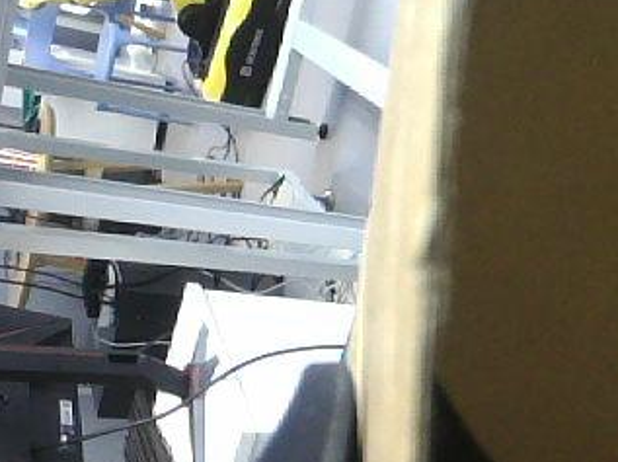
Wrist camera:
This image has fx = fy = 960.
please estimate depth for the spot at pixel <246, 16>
341.7 cm from the camera.
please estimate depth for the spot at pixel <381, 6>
305.0 cm from the camera.
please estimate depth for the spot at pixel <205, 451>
170.5 cm from the camera.
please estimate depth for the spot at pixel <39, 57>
463.1 cm from the camera.
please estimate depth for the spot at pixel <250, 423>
160.8 cm from the camera.
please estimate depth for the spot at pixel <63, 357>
168.5 cm from the camera.
